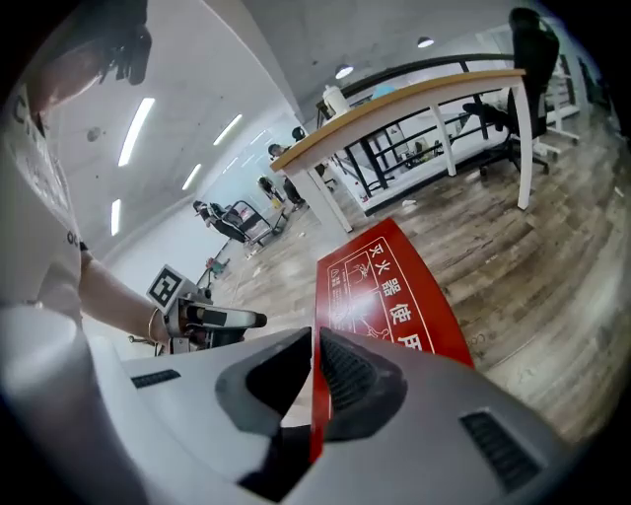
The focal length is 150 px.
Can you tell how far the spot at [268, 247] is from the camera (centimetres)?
About 234.6 cm.
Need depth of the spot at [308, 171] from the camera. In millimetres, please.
About 386 mm.
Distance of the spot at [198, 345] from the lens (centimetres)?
About 17.1 cm.
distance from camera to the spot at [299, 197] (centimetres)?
About 285.0 cm.
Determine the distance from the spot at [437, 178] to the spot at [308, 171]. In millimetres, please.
About 1368 mm.
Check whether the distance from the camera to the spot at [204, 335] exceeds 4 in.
Yes.
